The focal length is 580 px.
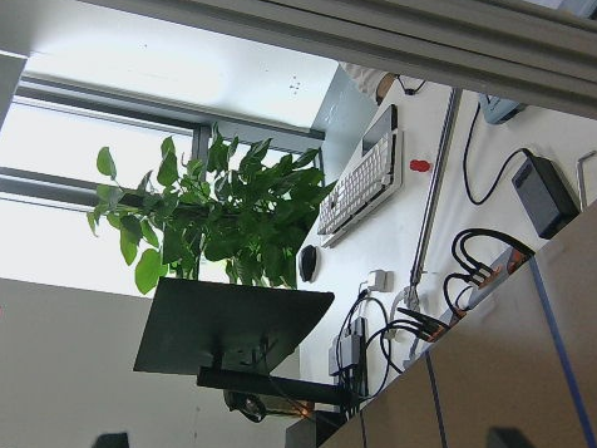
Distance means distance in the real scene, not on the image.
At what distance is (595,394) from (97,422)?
2.241 meters

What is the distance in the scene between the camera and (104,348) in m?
2.579

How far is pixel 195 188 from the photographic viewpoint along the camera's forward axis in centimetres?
318.3

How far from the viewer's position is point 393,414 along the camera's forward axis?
89.5cm

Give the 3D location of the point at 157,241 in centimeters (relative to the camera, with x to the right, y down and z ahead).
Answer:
(-76.3, 9.5, 311.2)

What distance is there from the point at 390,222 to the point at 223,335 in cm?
40.7

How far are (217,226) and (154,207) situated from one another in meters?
0.344

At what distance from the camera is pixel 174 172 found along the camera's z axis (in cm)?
309.8

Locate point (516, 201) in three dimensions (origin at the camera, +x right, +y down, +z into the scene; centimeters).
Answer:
(29.6, -3.1, 81.8)

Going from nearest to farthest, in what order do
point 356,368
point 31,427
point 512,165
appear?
point 512,165 → point 356,368 → point 31,427

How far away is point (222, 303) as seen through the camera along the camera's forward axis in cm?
104.0

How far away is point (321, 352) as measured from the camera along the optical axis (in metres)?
1.461

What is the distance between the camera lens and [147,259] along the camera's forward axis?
10.155ft

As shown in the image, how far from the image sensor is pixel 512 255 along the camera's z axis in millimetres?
770

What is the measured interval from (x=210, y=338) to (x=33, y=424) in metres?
1.545

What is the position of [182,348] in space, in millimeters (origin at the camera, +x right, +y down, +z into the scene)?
(-242, 259, 1202)

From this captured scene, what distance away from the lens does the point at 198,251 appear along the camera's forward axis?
3.139 metres

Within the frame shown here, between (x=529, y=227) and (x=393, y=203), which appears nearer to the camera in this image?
(x=529, y=227)

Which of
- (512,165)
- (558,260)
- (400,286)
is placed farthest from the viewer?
(400,286)

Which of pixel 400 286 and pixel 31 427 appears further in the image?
pixel 31 427

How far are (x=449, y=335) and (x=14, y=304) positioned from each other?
7.670ft

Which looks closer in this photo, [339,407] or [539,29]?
[539,29]

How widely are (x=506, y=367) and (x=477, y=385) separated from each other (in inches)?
2.31
